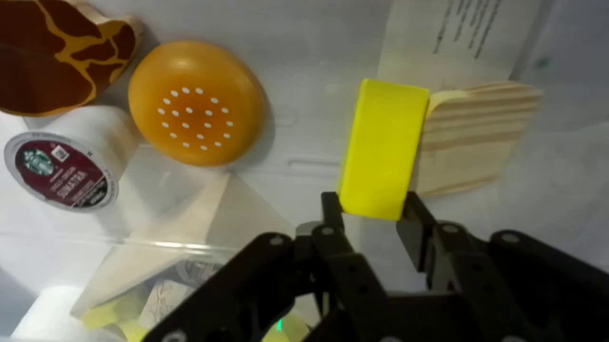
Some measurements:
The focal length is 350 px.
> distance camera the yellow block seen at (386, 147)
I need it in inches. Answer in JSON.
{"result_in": 6.0}
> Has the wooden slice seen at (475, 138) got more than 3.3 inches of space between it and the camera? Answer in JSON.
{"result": true}
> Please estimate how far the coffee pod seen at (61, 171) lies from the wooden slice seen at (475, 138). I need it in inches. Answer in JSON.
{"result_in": 8.2}
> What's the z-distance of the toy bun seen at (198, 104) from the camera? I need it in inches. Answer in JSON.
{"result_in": 6.9}
